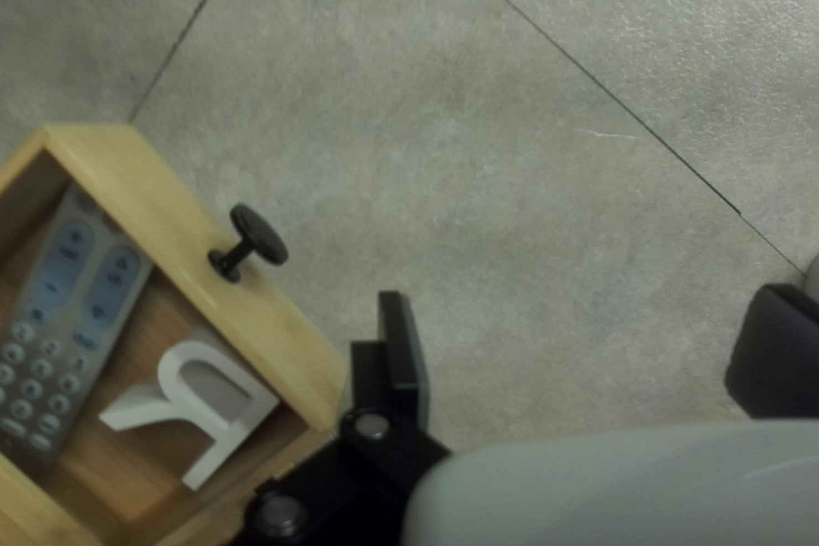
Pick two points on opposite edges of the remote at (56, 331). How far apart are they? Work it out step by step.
Real size ≈ 4.8 cm
Opposite edges: (12, 311), (108, 356)
Size in pixels = √((108 - 12)² + (356 - 311)²) = 106 px
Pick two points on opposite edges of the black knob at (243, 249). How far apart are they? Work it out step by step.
Real size ≈ 3.0 cm
Opposite edges: (220, 273), (269, 224)
Size in pixels = √((269 - 220)² + (273 - 224)²) = 69 px
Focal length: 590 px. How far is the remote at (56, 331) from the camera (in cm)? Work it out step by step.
Depth = focal length × real size / size in pixels = 590 × 4.8 / 106 = 26.7 cm
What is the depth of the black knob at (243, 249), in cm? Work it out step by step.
Depth = focal length × real size / size in pixels = 590 × 3.0 / 69 = 25.7 cm
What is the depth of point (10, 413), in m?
0.29
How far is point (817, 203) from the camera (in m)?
0.32
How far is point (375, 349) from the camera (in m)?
0.14
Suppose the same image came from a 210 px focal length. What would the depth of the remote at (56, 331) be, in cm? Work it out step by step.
Depth = focal length × real size / size in pixels = 210 × 4.8 / 106 = 9.5 cm
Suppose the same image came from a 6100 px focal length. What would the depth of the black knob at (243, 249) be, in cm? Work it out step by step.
Depth = focal length × real size / size in pixels = 6100 × 3.0 / 69 = 265.2 cm
